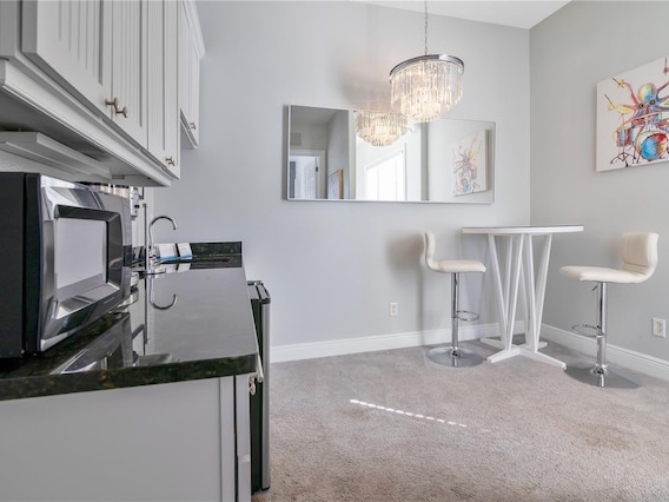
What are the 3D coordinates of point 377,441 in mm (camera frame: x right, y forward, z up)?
(211, 1720, -920)

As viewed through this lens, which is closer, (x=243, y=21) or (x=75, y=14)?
(x=75, y=14)

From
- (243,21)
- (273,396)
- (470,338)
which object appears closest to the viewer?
(273,396)

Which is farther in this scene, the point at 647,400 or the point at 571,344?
the point at 571,344

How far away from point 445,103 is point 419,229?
3.41 feet

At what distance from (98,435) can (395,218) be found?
270cm

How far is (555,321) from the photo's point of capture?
3.13 meters

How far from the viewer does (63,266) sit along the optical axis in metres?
0.65

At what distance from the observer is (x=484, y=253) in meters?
3.25

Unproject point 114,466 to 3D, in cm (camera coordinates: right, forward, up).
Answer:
(-34, 57, -33)

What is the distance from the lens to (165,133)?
145 centimetres

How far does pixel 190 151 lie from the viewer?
8.63 ft

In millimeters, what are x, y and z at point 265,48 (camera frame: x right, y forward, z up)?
(-517, 2747, 1534)

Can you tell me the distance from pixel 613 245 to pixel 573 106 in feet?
4.02

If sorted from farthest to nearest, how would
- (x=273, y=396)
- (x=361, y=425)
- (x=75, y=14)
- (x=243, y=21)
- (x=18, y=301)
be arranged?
(x=243, y=21)
(x=273, y=396)
(x=361, y=425)
(x=75, y=14)
(x=18, y=301)

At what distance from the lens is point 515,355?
2.79m

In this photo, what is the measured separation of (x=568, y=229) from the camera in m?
2.43

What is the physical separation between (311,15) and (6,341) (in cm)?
302

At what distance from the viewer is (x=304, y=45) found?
282 cm

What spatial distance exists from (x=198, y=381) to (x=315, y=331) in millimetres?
2361

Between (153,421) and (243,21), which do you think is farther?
(243,21)

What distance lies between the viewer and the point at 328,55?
2.86 m

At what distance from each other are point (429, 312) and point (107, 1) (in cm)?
289
